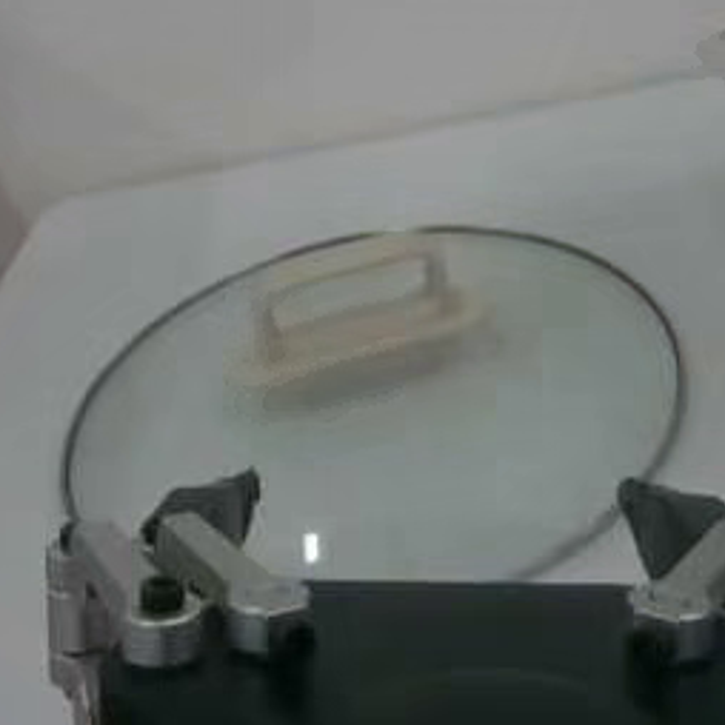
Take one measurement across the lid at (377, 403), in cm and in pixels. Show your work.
Real size ≈ 28.0 cm
Opposite edges: (84, 403), (680, 403)
Size in the image = 680 − 84 = 596 px
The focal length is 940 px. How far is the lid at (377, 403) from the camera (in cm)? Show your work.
Depth = focal length × real size ÷ size in the image = 940 × 28.0 ÷ 596 = 44.2 cm
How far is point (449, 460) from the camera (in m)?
0.384
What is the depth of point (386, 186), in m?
0.617
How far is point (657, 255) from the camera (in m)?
0.492
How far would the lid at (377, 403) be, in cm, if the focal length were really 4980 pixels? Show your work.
Depth = focal length × real size ÷ size in the image = 4980 × 28.0 ÷ 596 = 234.0 cm
